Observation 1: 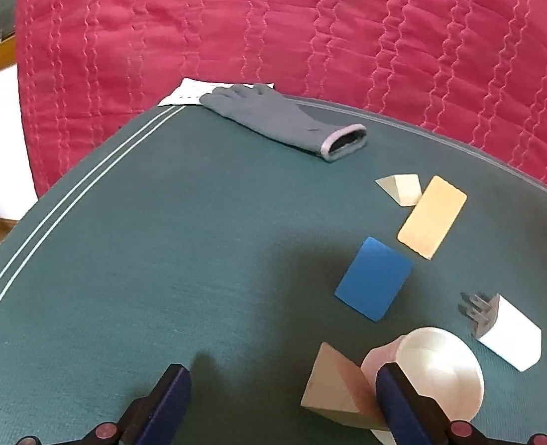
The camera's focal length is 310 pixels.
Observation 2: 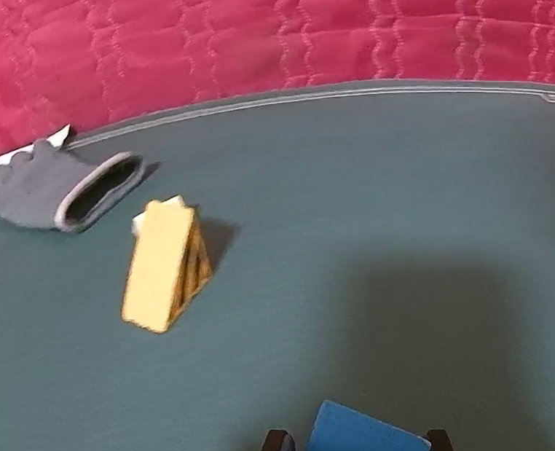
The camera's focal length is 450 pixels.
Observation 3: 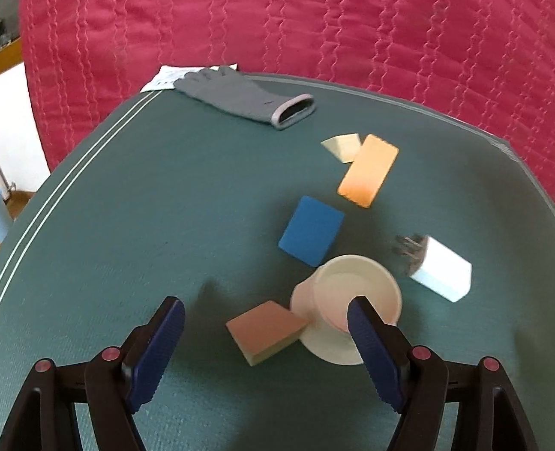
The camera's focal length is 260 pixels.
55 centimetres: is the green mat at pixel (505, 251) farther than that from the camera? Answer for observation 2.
no
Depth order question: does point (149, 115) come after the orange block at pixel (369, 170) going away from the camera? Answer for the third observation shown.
yes
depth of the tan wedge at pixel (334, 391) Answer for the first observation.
approximately 10.4 centimetres
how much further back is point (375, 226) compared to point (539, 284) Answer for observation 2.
approximately 5.4 centimetres
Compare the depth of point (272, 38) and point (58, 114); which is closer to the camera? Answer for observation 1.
point (272, 38)
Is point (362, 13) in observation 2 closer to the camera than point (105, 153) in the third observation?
no
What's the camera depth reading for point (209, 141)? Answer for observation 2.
approximately 38.2 centimetres
